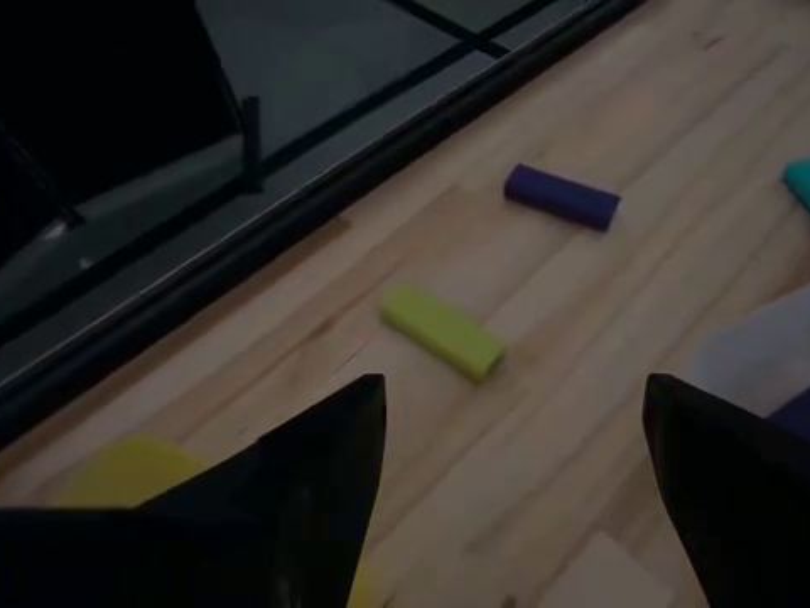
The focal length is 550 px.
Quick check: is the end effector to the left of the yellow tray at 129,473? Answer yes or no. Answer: No
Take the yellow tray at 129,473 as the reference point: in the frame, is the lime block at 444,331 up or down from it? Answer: Up
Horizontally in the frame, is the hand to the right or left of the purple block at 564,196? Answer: Left
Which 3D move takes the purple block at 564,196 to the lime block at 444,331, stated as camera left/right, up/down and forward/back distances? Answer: 7.8cm to the left / 8.8cm down / 5.3cm back
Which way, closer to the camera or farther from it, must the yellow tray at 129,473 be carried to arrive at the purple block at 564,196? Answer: Farther
